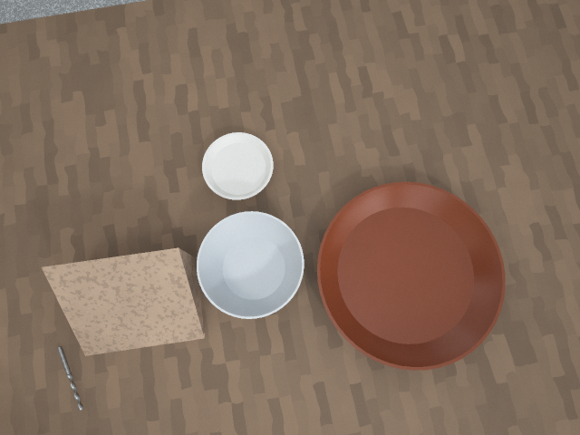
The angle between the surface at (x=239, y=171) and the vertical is 90 deg.
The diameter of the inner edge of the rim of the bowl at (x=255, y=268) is 0.087 m.
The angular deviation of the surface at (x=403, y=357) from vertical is 44 deg.
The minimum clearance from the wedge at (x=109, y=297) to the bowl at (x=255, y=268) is 0.007 m.
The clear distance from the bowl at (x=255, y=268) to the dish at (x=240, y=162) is 0.027 m.
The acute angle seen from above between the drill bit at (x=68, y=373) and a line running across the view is 64 deg.
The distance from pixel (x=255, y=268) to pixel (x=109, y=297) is 0.126 m.
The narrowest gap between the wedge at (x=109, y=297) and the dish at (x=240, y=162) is 0.062 m.
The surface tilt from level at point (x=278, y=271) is 0 deg.
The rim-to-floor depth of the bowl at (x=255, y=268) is 0.035 m.
